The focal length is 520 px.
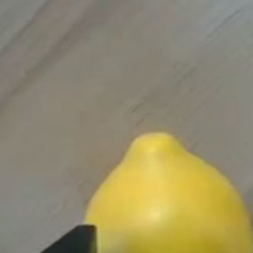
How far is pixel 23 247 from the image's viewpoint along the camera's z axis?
15.0cm

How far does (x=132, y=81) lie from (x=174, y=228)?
0.043 m

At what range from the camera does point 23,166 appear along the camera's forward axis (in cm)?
14.5

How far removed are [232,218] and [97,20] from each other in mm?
61

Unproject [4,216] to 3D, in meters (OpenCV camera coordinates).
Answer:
(-0.034, 0.026, 0.147)

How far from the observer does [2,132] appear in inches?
5.60

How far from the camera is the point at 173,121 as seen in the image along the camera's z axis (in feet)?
0.478

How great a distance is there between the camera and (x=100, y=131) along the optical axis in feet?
0.474

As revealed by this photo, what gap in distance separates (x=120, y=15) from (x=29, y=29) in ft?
0.077

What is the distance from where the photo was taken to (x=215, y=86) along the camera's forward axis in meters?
0.144

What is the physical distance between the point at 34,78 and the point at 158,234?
5.3cm

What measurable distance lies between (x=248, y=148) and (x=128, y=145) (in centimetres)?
3.5

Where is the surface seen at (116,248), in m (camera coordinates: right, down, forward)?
(-0.002, 0.029, 0.124)

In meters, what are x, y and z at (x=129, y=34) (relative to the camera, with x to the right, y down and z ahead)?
(0.001, -0.024, 0.140)

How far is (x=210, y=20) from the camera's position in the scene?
140 millimetres

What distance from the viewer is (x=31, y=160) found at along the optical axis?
144 mm

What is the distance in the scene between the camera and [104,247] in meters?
0.125
